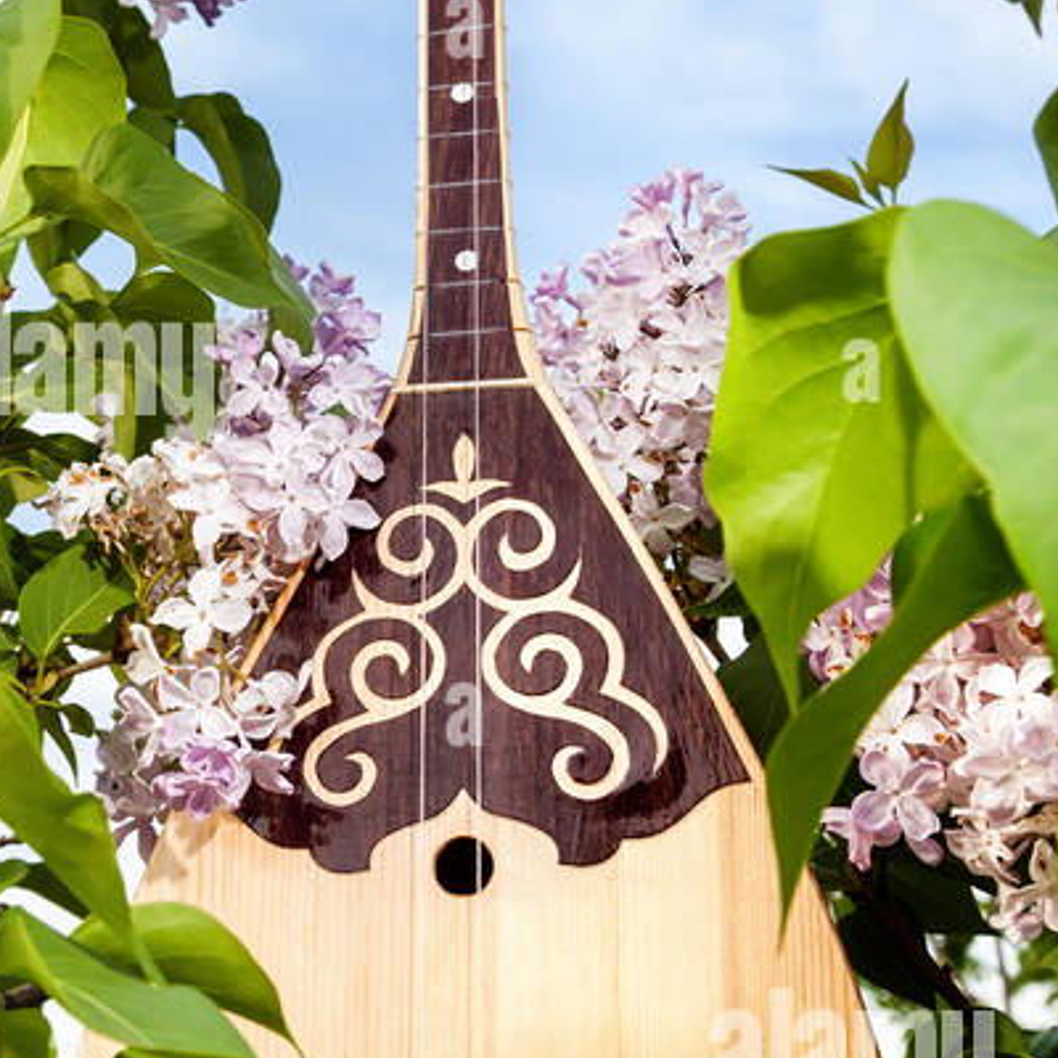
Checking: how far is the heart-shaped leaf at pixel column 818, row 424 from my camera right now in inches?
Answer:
26.5 inches.
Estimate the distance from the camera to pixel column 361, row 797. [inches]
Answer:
38.9 inches.
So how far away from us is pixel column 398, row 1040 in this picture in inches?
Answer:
37.2 inches.
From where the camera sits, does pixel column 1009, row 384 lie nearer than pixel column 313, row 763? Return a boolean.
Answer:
True
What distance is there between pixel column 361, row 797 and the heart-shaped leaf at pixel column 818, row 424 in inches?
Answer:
13.3 inches.
